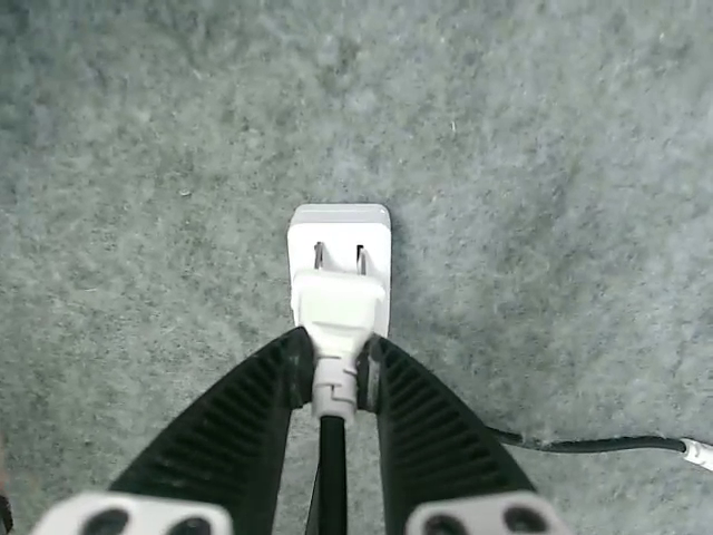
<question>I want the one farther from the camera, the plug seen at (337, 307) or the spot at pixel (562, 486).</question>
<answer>The spot at pixel (562, 486) is further.</answer>
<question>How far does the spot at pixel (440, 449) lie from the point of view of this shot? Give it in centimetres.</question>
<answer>9.2cm or so.</answer>
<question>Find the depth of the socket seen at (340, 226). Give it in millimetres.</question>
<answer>Somewhere near 136mm.</answer>
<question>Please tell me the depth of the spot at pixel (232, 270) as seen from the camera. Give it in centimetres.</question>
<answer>16.6cm from the camera.</answer>
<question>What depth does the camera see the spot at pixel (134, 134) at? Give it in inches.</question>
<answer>Roughly 5.8in from the viewpoint.</answer>
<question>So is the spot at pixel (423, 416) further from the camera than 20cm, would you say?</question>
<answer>No.</answer>
